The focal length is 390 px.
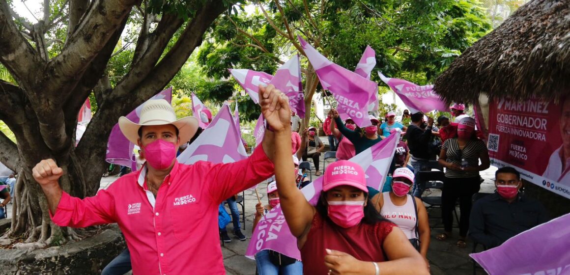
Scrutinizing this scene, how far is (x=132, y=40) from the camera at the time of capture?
28.9ft

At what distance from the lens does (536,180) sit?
457 centimetres

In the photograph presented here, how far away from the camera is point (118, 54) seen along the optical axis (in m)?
8.95

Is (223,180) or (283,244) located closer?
(223,180)

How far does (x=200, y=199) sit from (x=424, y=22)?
8.33m

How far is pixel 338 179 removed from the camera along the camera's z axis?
2057mm

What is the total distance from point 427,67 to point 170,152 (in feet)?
38.2

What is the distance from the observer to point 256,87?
20.7 feet

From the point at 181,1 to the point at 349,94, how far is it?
2692 millimetres

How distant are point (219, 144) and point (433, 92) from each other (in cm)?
385

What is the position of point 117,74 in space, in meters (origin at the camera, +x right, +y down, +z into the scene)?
(-3.77, -1.41, 8.82)

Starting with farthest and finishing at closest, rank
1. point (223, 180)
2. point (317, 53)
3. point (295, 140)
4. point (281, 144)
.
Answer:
1. point (295, 140)
2. point (317, 53)
3. point (223, 180)
4. point (281, 144)

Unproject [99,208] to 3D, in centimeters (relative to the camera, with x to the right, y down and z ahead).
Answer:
(-105, 41, 222)

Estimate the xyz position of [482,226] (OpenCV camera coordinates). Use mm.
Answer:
(2125, 958, 4219)

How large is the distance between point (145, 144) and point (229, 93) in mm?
10638

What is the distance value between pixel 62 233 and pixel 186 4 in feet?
9.84

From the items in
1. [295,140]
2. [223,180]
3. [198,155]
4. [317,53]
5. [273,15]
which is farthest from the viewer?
[273,15]

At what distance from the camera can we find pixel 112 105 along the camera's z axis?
4.65 meters

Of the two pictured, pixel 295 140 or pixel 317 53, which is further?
pixel 295 140

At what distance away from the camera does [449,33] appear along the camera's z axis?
1079 centimetres

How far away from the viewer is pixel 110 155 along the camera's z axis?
185 inches

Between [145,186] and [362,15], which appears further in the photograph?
[362,15]

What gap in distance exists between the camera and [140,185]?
2.21 metres
